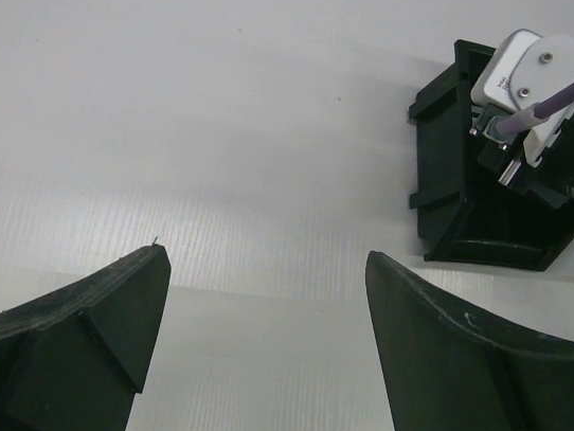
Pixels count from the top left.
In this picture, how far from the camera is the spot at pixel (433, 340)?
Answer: The spot at pixel (433, 340) lies at roughly 83 millimeters from the camera.
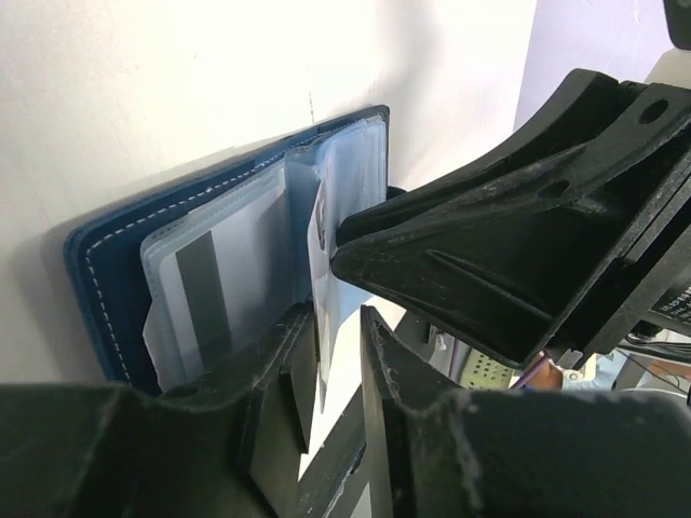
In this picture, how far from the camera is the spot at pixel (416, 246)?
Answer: The spot at pixel (416, 246) lies at roughly 157 millimeters from the camera.
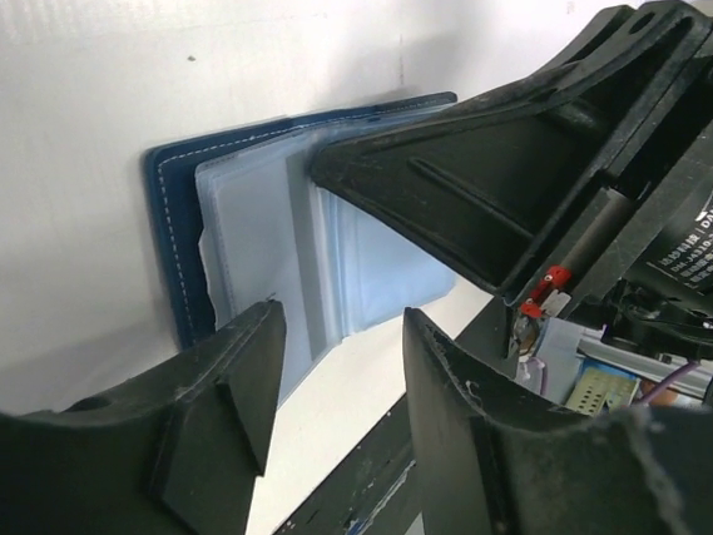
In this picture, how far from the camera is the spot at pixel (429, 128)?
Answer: The spot at pixel (429, 128) lies at roughly 165 millimeters from the camera.
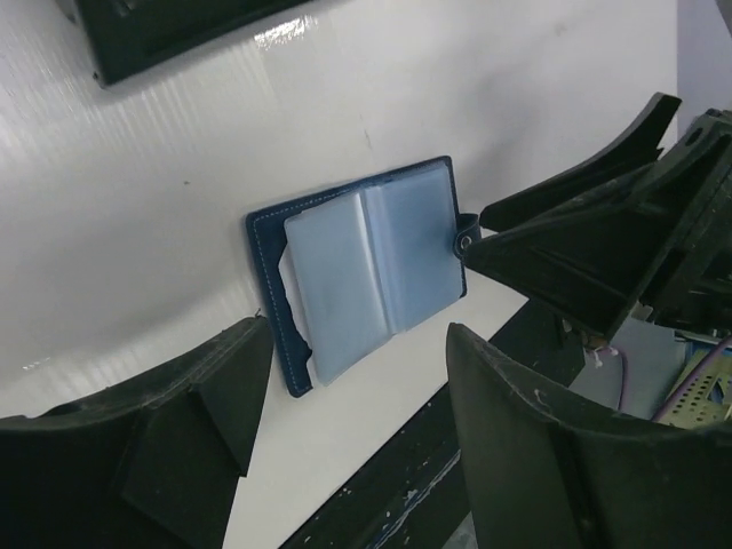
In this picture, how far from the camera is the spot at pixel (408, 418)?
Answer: The spot at pixel (408, 418) lies at roughly 322 millimeters from the camera.
